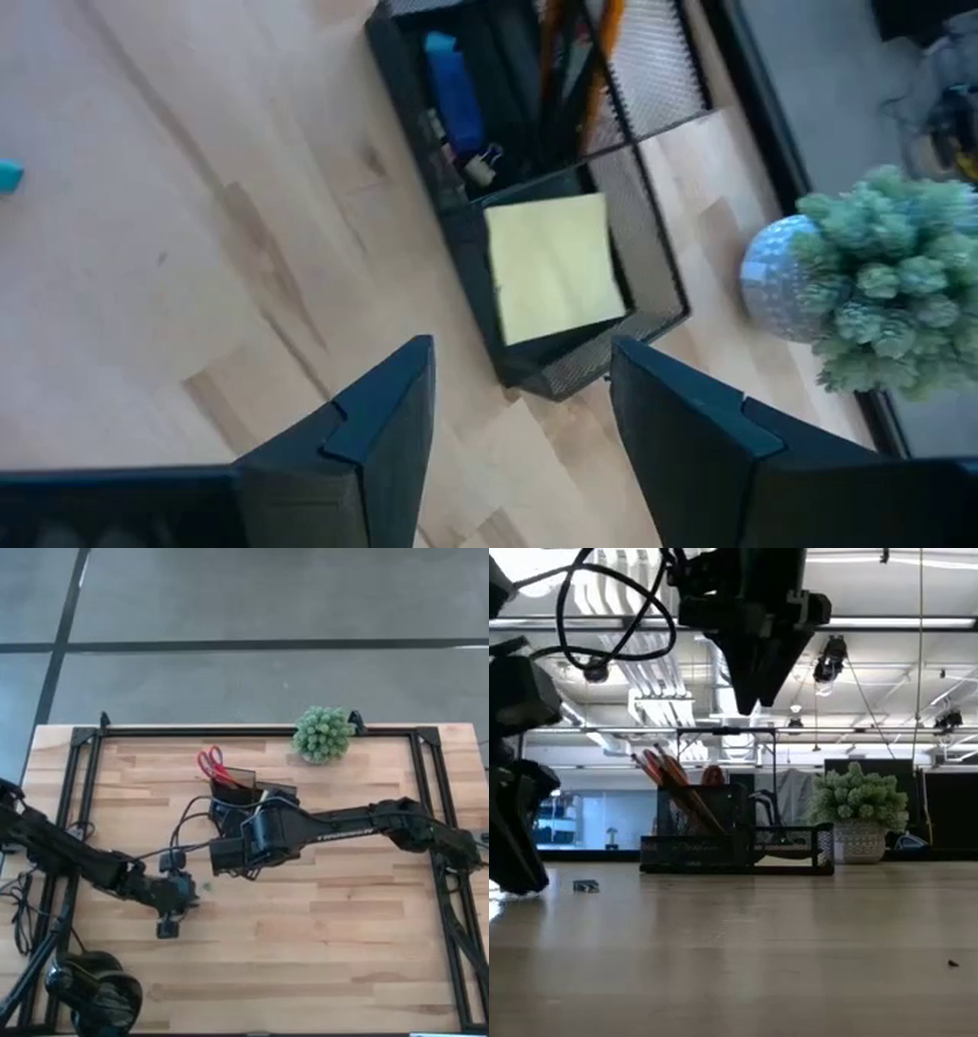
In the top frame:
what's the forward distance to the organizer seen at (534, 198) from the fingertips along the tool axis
Roughly 19.2 centimeters ahead of the tips.

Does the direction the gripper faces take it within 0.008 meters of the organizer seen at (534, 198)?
no

